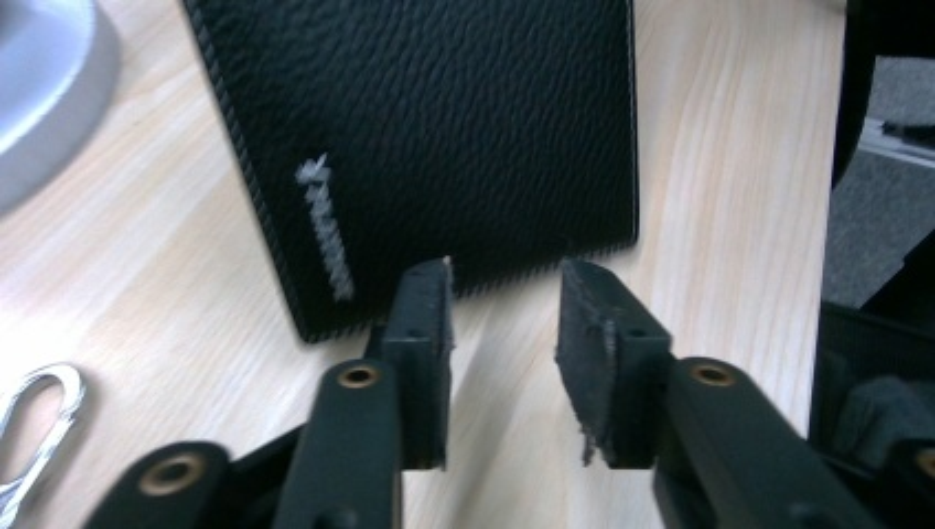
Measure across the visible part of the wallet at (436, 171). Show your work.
Physical size ≈ 10.4 cm
Edge pixels: (243, 171), (636, 171)
Size in the image = 636 - 243 = 393 px
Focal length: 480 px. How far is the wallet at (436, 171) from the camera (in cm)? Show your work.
Depth = focal length × physical size / size in the image = 480 × 10.4 / 393 = 12.7 cm
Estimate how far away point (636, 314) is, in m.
0.079
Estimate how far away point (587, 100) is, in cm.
12.8
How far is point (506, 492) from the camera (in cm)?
11.6
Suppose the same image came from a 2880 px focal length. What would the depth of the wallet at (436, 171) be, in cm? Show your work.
Depth = focal length × physical size / size in the image = 2880 × 10.4 / 393 = 76.2 cm
